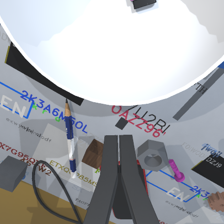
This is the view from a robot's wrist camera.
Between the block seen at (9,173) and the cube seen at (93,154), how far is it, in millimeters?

150

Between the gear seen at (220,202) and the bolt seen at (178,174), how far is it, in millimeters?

91

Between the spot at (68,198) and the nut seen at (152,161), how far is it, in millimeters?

188

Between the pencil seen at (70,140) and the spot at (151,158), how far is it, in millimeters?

123

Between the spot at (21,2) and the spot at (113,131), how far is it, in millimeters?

173

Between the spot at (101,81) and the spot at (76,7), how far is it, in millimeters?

77

